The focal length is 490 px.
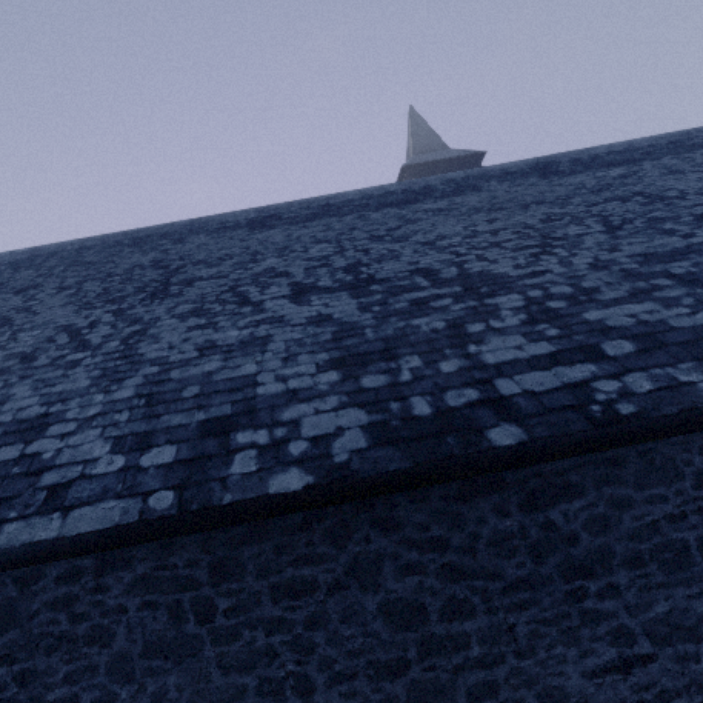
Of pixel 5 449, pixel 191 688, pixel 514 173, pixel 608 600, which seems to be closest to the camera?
pixel 191 688

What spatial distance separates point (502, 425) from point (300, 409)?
2020 mm

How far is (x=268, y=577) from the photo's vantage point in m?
4.47

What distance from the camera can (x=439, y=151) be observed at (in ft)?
83.6

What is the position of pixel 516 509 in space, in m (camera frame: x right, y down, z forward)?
(1.45, 1.39, 4.71)

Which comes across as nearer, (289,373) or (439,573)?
(439,573)

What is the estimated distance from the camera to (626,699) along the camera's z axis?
14.8ft

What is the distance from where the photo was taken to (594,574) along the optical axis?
4661 mm

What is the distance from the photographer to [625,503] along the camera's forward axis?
478 cm

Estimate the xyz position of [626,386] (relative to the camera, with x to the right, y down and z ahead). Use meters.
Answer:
(2.69, 0.32, 5.15)

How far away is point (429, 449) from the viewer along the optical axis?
4.69m

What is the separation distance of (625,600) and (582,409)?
1599 mm

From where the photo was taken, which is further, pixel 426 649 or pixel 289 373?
pixel 289 373

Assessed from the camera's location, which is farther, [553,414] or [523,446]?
[553,414]

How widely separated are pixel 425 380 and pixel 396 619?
226cm

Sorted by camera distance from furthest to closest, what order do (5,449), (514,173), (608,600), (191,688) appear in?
(514,173) → (5,449) → (608,600) → (191,688)

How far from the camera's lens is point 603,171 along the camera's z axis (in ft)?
38.5

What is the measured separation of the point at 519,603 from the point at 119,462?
3.93 m

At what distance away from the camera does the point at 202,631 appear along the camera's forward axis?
14.3 ft

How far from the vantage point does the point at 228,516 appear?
4.36 m

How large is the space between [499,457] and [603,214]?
680 centimetres

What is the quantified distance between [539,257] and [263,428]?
17.4ft

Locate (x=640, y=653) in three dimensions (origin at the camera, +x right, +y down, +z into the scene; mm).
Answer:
(2372, 2468, 4579)
